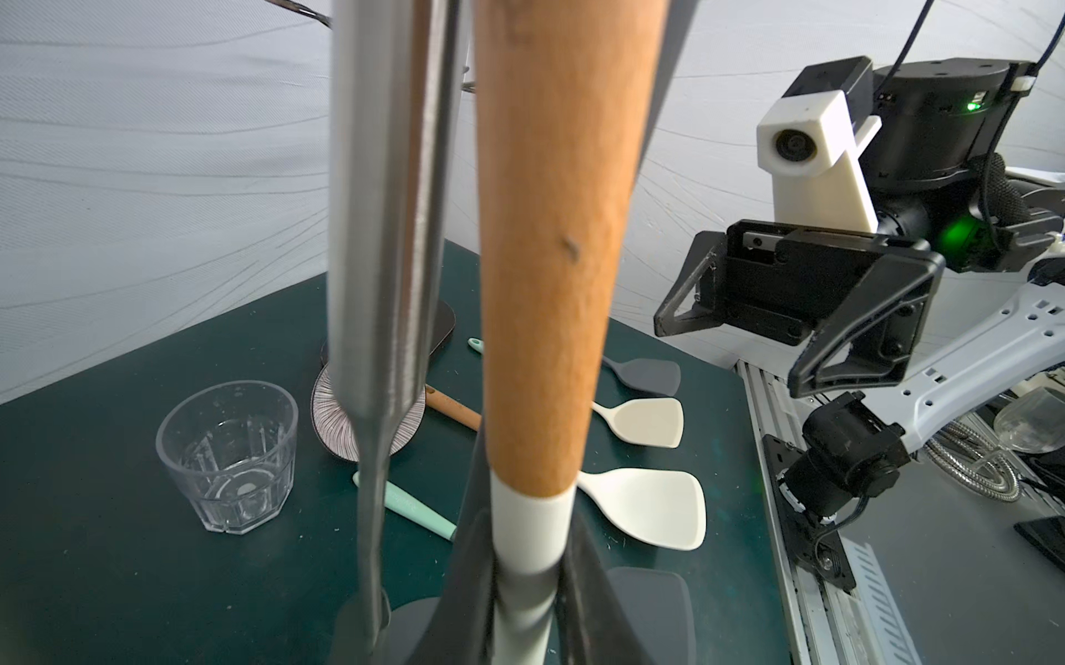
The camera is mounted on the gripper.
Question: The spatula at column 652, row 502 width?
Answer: approx. 76 mm

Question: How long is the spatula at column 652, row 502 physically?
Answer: approx. 107 mm

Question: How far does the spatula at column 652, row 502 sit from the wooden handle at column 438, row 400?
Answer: approx. 261 mm

